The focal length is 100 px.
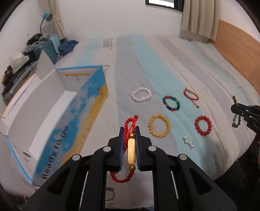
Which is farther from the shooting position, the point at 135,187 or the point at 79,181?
the point at 135,187

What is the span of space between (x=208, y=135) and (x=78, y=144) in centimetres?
38.2

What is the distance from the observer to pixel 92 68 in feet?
0.91

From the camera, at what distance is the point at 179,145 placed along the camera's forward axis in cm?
23.3

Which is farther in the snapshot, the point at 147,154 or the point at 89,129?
the point at 89,129

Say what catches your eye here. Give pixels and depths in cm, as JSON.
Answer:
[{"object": "bed", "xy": [162, 65], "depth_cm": 52.9}]

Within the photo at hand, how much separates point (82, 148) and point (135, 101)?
222 mm

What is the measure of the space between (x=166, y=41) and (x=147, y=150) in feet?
3.76

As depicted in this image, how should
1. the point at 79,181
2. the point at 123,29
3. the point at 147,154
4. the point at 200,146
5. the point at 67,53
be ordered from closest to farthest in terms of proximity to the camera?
1. the point at 79,181
2. the point at 147,154
3. the point at 200,146
4. the point at 67,53
5. the point at 123,29

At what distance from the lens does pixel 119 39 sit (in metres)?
0.86

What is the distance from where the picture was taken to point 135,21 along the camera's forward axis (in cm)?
82.2

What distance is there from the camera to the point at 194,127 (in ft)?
0.86

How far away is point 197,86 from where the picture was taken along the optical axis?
391 millimetres

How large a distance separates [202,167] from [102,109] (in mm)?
353

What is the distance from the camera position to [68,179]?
0.04 metres

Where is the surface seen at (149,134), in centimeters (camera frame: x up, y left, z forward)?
(-7.5, -5.5, 25.7)

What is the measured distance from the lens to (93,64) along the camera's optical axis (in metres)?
0.56

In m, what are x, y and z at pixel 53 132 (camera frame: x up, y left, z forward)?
(-0.046, 0.132, 0.133)
